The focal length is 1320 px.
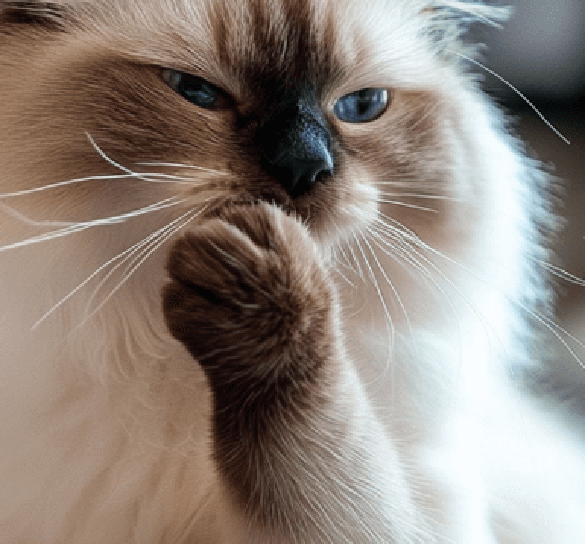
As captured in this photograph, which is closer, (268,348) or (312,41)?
(268,348)

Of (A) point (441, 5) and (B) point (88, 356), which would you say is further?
(A) point (441, 5)

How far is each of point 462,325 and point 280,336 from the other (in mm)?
286

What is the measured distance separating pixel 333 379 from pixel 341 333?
0.04m

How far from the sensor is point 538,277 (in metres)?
1.21

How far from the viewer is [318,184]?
0.93 metres

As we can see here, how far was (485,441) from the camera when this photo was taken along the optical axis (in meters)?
1.12

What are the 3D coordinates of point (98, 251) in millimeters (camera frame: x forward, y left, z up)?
(966, 142, 15)

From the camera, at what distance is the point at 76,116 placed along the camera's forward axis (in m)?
0.98

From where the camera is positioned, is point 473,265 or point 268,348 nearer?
point 268,348

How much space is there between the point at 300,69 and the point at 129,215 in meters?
0.19

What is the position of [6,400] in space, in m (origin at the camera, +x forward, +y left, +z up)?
(0.97, 0.21, -0.10)

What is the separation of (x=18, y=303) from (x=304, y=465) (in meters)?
0.27

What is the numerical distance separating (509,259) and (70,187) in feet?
1.27

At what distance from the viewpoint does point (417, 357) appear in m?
1.01

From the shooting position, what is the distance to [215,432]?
85cm

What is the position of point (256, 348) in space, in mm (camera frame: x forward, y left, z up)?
(817, 23, -48)

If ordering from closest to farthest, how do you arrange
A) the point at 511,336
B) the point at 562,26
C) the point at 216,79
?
1. the point at 216,79
2. the point at 511,336
3. the point at 562,26

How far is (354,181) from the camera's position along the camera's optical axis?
969 millimetres

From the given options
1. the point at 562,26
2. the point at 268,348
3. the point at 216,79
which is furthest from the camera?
the point at 562,26

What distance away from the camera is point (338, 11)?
1.05m

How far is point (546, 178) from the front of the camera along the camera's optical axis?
4.12 feet

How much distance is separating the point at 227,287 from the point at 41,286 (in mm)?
224
